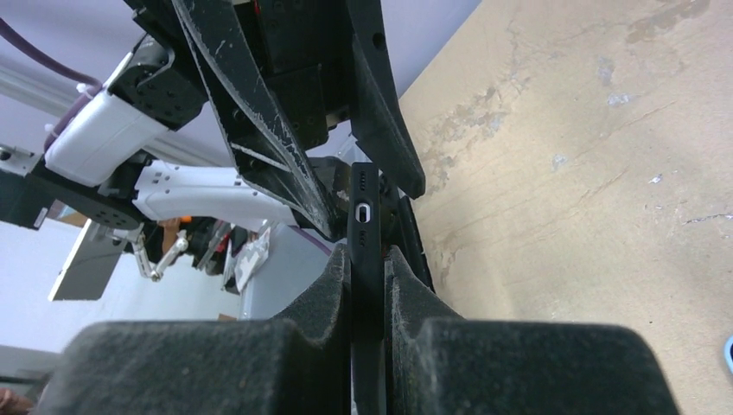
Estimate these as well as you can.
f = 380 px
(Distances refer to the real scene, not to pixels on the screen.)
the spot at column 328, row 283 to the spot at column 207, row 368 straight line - 6.9 centimeters
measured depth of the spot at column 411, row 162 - 18.4 centimeters
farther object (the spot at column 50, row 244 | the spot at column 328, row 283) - the spot at column 50, row 244
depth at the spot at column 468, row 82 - 50.8 centimeters
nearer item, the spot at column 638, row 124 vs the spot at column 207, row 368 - the spot at column 207, row 368
